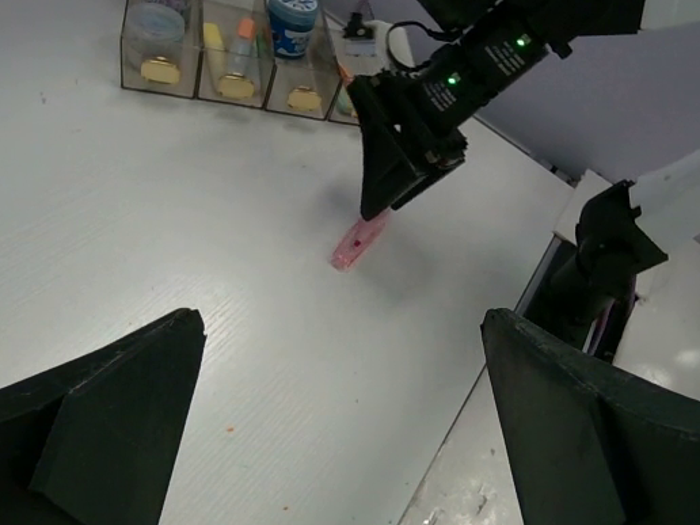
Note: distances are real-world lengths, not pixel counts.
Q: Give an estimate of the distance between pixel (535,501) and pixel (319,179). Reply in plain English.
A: 507 mm or so.
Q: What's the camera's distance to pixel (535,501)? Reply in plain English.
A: It's 109 mm away.
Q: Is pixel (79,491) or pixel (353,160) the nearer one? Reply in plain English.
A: Pixel (79,491), it seems.
